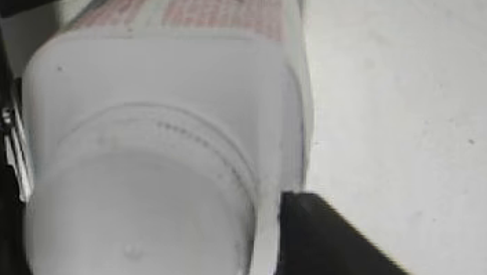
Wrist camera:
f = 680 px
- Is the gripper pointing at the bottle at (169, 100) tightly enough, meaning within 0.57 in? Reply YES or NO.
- NO
